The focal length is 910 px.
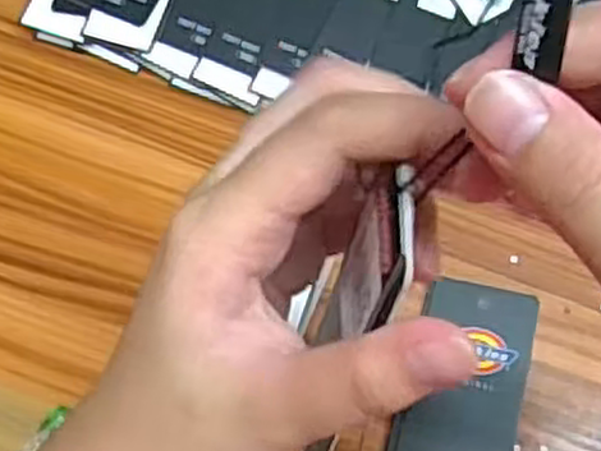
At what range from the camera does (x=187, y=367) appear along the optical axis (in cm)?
20.9

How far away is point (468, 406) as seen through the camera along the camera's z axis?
38.2 centimetres

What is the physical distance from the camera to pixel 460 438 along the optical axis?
0.380m

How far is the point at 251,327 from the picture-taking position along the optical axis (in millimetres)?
209

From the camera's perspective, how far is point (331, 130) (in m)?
0.195

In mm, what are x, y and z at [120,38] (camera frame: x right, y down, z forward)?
(-88, -92, 468)

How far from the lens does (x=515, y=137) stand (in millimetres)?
158

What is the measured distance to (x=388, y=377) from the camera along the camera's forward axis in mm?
184

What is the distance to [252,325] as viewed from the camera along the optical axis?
0.688 ft

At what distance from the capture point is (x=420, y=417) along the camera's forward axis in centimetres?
38.6

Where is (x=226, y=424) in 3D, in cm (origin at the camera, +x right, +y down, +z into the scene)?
(-1.6, 4.5, 20.6)
